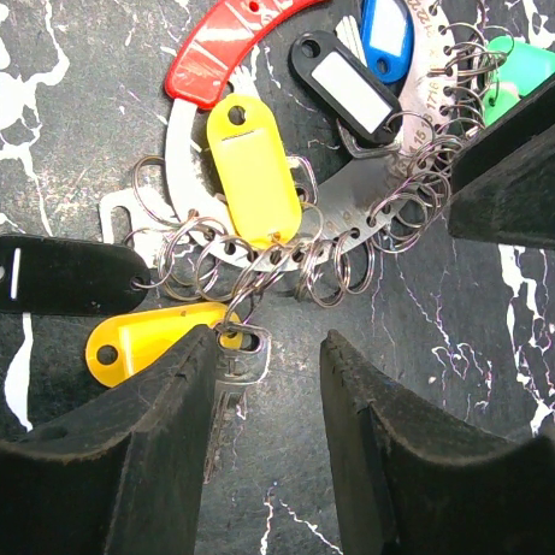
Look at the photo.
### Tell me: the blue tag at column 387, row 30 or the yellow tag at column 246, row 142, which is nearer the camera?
The yellow tag

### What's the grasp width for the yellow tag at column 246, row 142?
2 cm

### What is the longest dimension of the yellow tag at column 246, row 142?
5 cm

